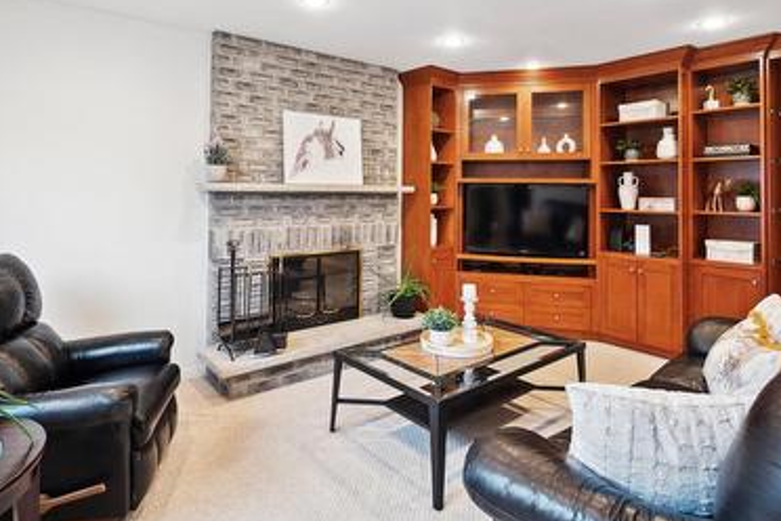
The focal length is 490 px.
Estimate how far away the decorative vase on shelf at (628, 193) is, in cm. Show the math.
Edges: (628, 171), (628, 210)
True size ≈ 36.4 cm
Size in pixels = 210 - 171 = 39 px
Depth = focal length · true size / size in pixels = 490 · 36.4 / 39 = 457.3 cm
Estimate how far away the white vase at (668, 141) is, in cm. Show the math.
Edges: (666, 126), (666, 160)
True size ≈ 28.6 cm
Size in pixels = 160 - 126 = 34 px
Depth = focal length · true size / size in pixels = 490 · 28.6 / 34 = 412.2 cm
